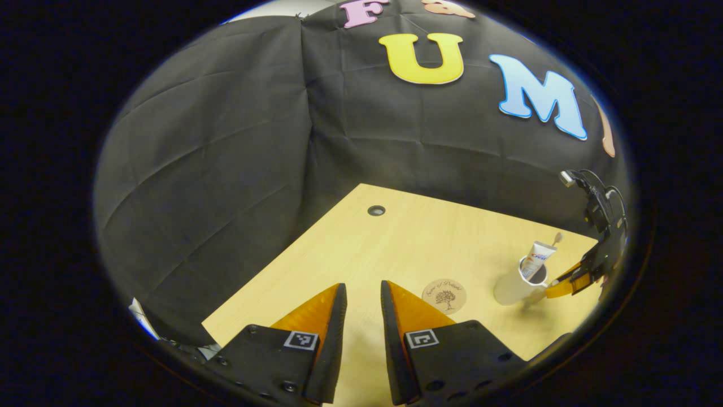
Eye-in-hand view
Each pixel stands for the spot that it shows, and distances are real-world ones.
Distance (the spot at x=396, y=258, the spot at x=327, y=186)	83 centimetres
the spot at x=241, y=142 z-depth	65 centimetres
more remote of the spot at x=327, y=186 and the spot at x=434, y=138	the spot at x=327, y=186
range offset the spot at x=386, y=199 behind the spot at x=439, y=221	12 centimetres
